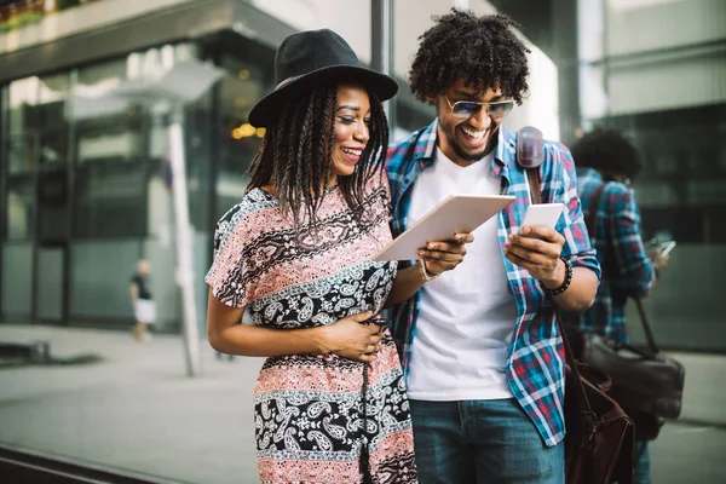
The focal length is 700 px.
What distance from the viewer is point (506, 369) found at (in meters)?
1.92

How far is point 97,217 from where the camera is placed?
7.06 m

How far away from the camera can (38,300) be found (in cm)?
656

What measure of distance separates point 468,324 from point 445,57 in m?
0.76

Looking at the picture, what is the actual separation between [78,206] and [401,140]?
5.37 m

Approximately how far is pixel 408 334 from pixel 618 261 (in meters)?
1.25

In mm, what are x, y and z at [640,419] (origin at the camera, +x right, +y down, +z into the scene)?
(1054, 673, 2670)

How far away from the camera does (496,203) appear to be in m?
1.56

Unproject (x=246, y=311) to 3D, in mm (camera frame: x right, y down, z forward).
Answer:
(-342, 204, 2062)

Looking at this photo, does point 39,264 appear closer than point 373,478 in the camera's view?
No

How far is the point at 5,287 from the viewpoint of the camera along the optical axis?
6633 mm

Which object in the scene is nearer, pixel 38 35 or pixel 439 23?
pixel 439 23

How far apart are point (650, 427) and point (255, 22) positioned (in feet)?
11.5

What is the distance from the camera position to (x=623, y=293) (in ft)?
9.74

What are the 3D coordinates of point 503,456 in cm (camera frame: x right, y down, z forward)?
(38, 58, 190)

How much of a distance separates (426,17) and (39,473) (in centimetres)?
402

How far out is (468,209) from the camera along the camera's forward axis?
1564 mm

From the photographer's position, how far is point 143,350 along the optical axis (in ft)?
19.5

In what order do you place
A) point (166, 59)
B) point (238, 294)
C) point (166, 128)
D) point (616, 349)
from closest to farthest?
point (238, 294), point (616, 349), point (166, 59), point (166, 128)

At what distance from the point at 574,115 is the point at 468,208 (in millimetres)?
2110

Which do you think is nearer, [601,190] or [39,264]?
[601,190]

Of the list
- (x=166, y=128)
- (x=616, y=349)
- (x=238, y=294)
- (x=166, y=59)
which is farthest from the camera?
(x=166, y=128)

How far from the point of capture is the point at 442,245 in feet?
5.50
